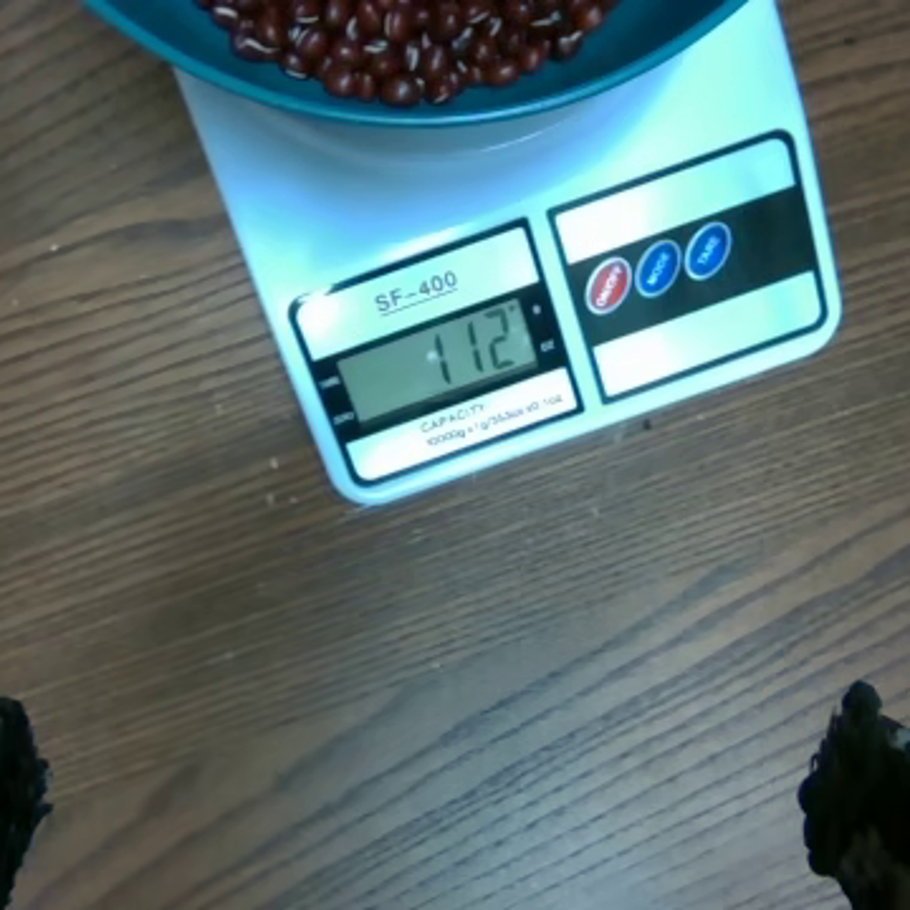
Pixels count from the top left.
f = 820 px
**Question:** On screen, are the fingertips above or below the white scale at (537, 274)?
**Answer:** In the camera image, the fingertips are below the white scale at (537, 274).

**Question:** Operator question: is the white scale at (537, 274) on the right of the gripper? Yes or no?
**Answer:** Yes.

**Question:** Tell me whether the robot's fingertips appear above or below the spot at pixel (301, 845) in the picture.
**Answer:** The robot's fingertips appear above the spot at pixel (301, 845) in the picture.

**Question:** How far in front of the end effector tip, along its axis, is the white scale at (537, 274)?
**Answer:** About 5.9 in, forward only.

